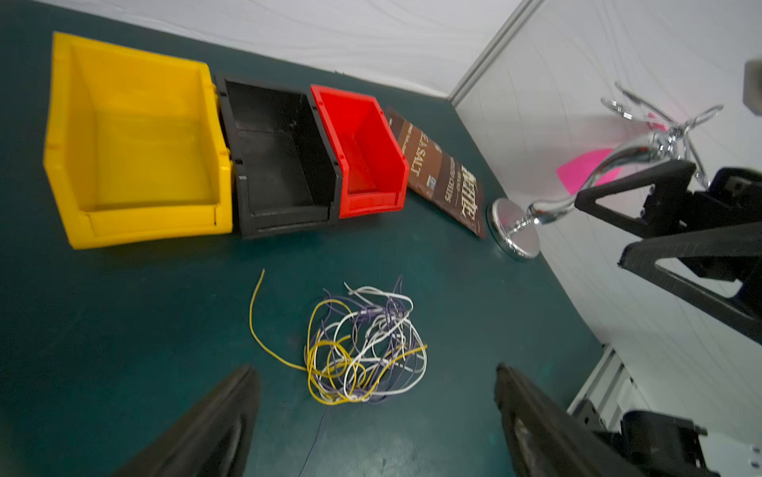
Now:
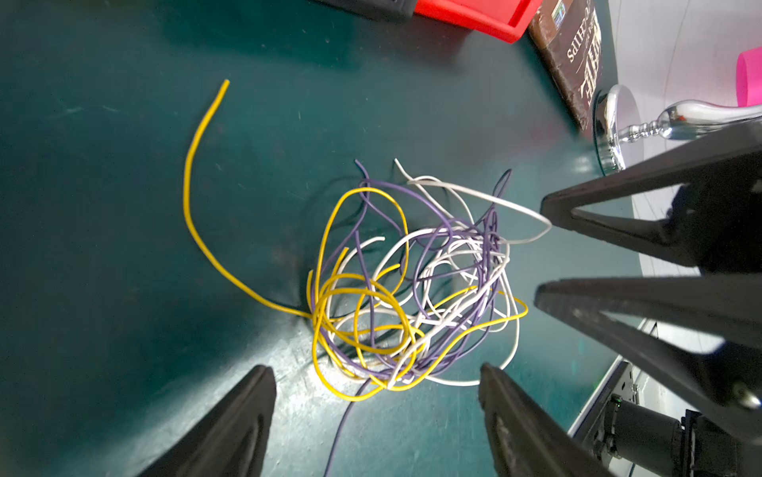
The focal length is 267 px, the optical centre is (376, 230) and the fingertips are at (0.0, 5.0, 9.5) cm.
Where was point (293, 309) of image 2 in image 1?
[298, 365]
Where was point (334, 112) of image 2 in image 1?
[310, 269]
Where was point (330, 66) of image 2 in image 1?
[307, 249]
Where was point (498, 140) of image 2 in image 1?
[410, 255]
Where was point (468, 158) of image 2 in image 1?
[389, 270]
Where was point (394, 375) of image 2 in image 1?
[350, 392]
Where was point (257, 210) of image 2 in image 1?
[279, 320]
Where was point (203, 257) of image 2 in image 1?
[258, 345]
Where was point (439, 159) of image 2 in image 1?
[371, 275]
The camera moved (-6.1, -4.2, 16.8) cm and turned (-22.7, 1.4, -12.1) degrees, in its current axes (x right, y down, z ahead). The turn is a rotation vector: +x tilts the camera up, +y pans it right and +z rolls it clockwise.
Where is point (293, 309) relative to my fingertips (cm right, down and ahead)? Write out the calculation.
Match in image 1: (298, 365)
Lens distortion: small, but non-square pixels can throw off triangulation
Estimated depth ≈ 13.7 cm
Right of the camera ≈ -4.3 cm
Down from the camera ≈ 3.8 cm
From the fingertips = (right, down, depth) - fingertips = (-4.3, 3.8, 13.7) - (0.0, 5.0, 9.5) = (-4.3, -1.2, 4.2) cm
Between the fingers? no
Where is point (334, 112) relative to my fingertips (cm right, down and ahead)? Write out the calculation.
Match in image 1: (310, 269)
Lens distortion: small, but non-square pixels can throw off triangulation
Estimated depth ≈ 15.5 cm
Right of the camera ≈ -2.4 cm
Down from the camera ≈ -6.4 cm
From the fingertips = (right, down, depth) - fingertips = (-2.4, -6.4, 15.5) - (0.0, 5.0, 9.5) = (-2.4, -11.4, 6.0) cm
Between the fingers? no
